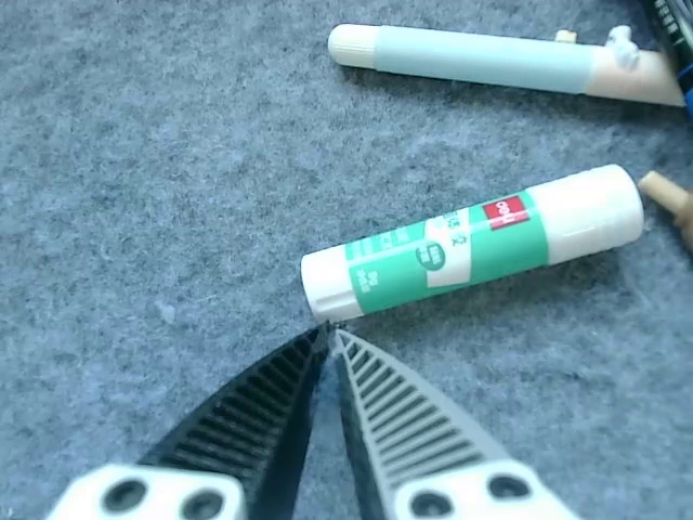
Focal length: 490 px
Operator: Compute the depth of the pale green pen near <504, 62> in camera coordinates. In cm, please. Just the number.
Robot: 14.9
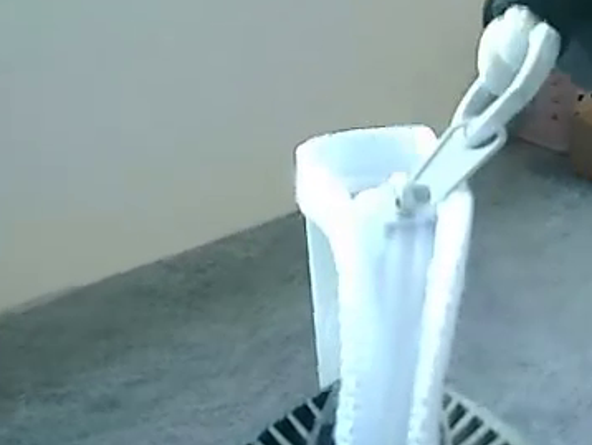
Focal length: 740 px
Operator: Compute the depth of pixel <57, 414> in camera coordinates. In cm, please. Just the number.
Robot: 48.3
